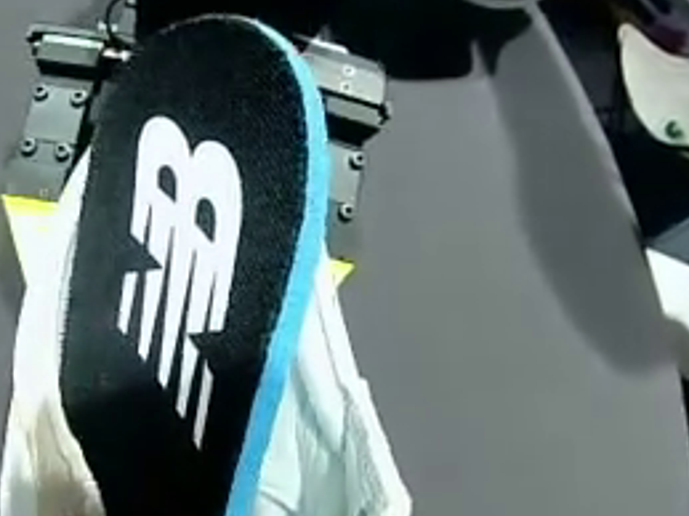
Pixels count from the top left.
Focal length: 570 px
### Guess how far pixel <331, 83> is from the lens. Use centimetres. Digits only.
20

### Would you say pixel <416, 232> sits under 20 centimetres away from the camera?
No

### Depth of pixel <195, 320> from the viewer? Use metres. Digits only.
0.11

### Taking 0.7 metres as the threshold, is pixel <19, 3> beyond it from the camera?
No

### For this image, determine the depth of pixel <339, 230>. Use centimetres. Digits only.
20

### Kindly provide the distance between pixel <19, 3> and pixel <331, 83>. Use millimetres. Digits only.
213

